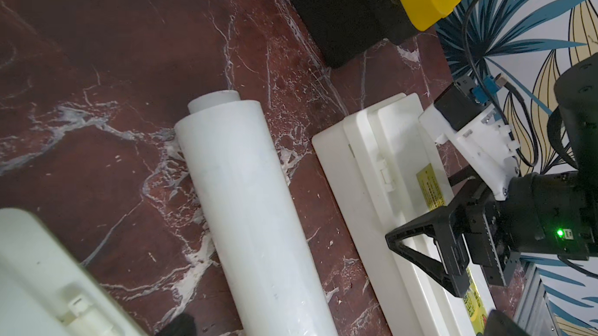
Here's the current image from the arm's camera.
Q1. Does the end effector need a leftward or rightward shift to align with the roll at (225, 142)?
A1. left

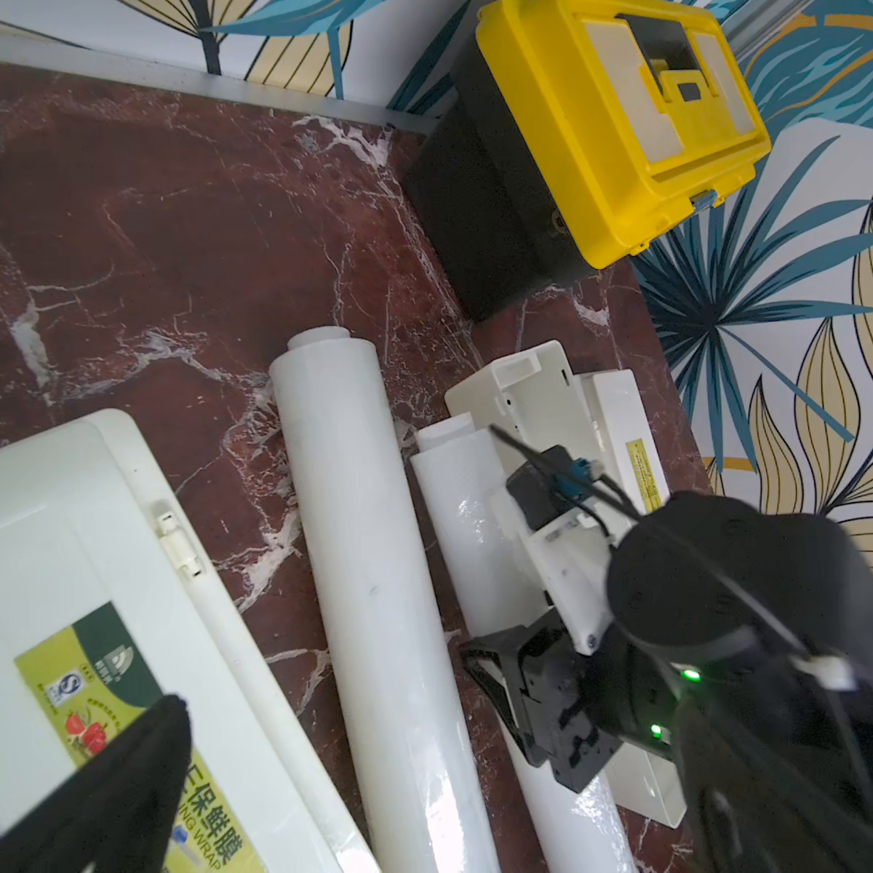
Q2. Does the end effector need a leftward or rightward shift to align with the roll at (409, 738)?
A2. left

